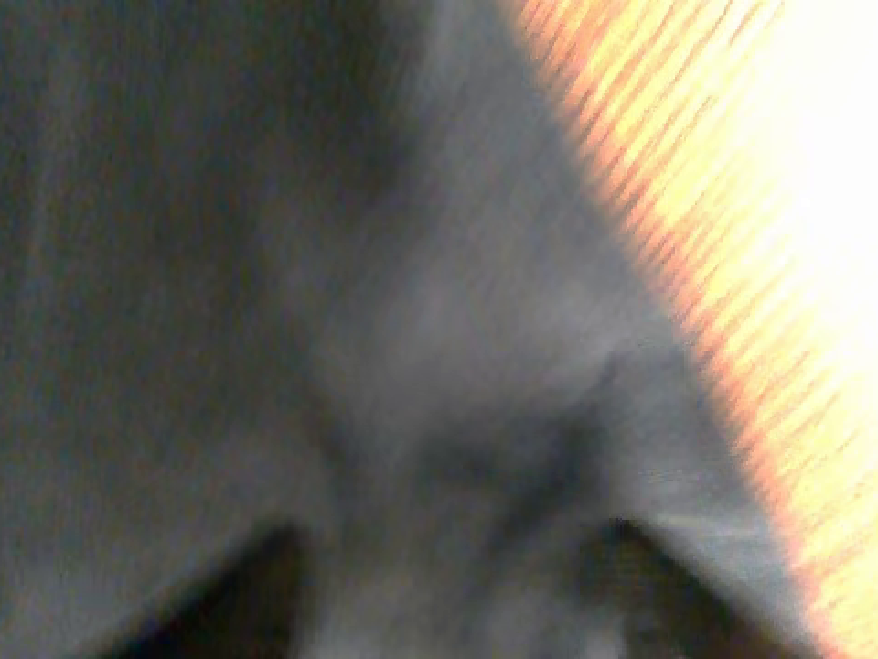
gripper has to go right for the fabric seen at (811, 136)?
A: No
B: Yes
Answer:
B: Yes
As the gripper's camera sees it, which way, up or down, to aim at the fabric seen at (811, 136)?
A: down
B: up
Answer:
B: up
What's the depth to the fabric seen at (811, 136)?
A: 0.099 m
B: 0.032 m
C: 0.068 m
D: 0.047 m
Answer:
C: 0.068 m
